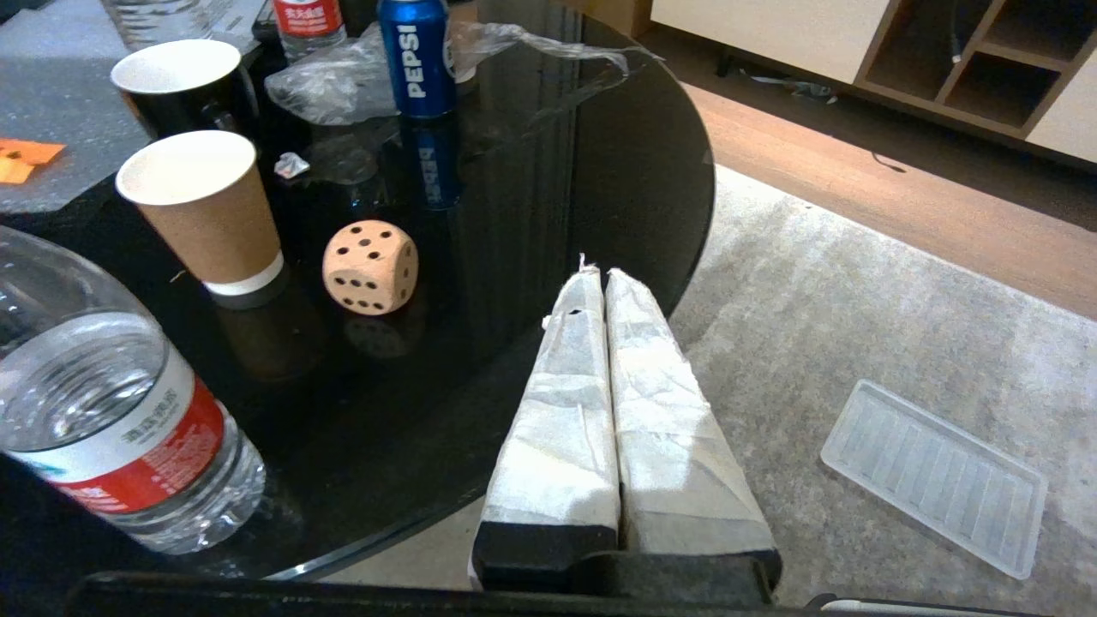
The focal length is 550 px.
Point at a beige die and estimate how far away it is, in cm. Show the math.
Position in the image: (371, 255)
Edges: (322, 267), (417, 267)
Size in the image = 417 - 322 = 95 px
Real size ~ 6.4 cm
Depth = focal length * real size / size in the image = 550 * 6.4 / 95 = 37.1 cm
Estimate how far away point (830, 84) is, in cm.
145.9
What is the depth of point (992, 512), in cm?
75.1
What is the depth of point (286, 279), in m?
0.414
